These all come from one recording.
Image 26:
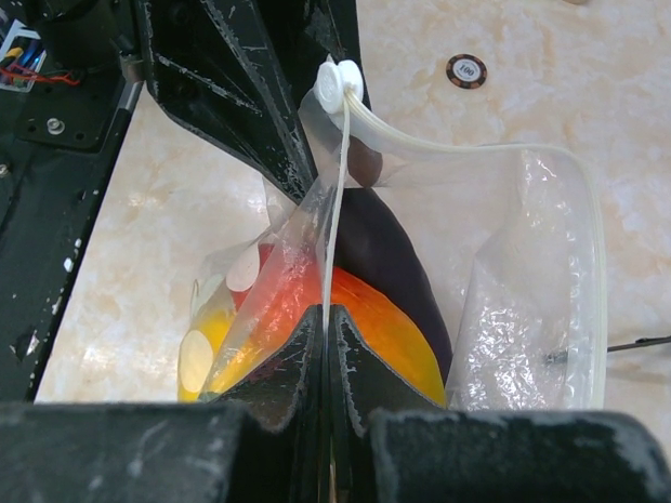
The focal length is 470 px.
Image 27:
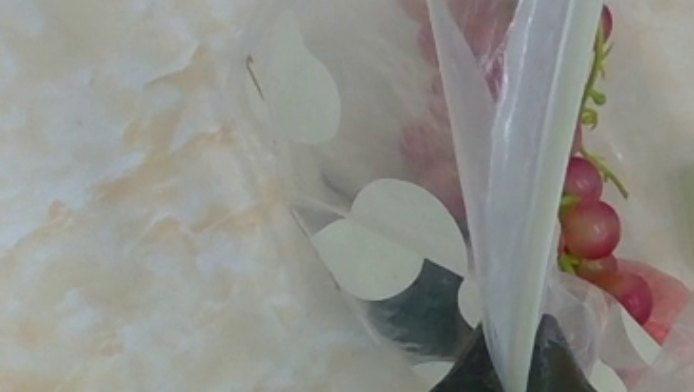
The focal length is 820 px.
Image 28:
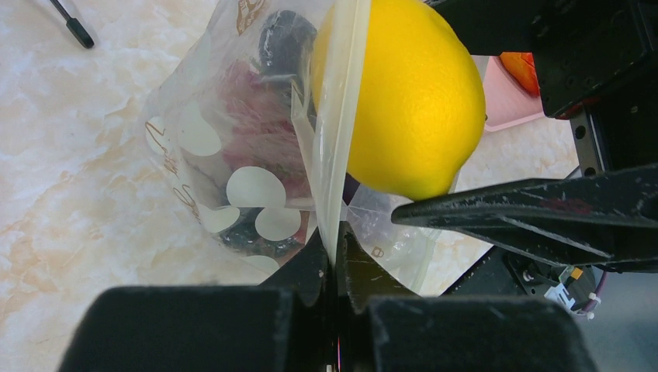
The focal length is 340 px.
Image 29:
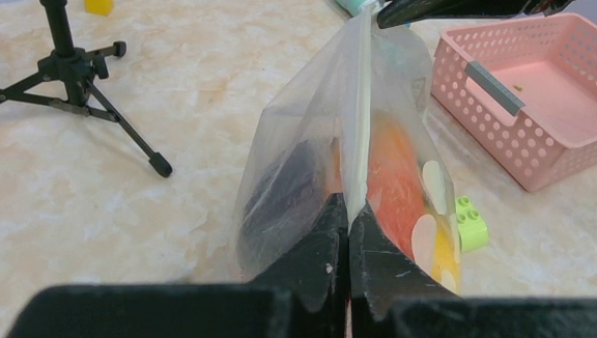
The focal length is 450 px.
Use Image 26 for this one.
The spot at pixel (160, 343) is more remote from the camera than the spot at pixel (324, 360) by 24.1 cm.
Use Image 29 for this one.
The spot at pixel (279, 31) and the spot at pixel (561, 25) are 42.0 cm apart.
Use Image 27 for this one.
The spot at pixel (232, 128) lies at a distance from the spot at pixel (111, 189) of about 4.9 cm.
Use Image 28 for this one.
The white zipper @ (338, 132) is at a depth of 10.4 cm.
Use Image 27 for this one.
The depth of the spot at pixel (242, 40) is 34.5 cm.
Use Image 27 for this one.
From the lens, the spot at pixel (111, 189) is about 32.3 cm away.
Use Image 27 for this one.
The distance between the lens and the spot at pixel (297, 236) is 32.5 cm.
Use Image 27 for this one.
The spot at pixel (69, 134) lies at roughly 32.8 cm from the camera.
